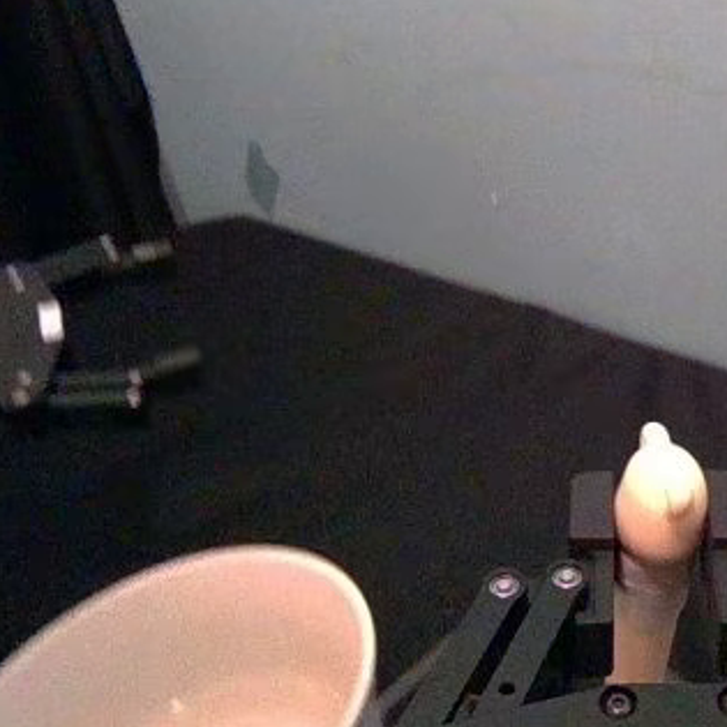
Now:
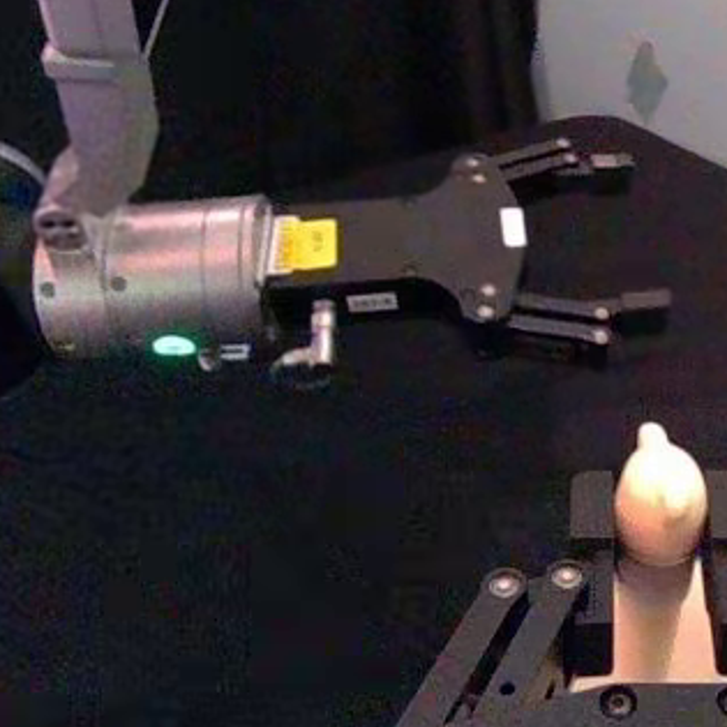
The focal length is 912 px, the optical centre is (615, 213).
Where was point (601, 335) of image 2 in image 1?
[135, 399]
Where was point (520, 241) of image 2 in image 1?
[57, 331]
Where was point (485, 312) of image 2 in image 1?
[20, 398]
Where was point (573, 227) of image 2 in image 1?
[188, 322]
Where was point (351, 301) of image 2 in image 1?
out of view
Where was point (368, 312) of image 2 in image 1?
out of view
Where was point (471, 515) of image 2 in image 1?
[59, 595]
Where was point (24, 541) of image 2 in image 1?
out of view
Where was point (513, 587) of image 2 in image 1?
on the gripper
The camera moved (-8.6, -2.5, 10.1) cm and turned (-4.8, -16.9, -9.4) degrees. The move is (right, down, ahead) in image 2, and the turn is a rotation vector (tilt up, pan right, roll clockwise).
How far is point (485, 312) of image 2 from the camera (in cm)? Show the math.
In image 1: (20, 398)
Lens distortion: too large to triangulate
Estimated depth: about 32.0 cm
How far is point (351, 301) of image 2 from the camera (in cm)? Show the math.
In image 1: out of view, so can't triangulate
Estimated depth: about 33.6 cm
